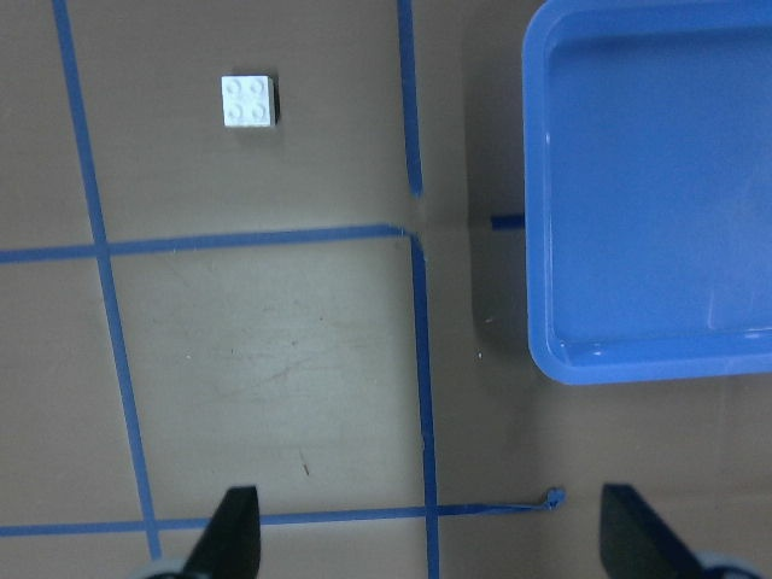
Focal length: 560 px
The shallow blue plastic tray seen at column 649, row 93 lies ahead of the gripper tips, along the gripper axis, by 10.2 inches.
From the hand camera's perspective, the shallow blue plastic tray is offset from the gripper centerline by 6.7 inches up.
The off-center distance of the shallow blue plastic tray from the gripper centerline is 6.7 inches to the right.
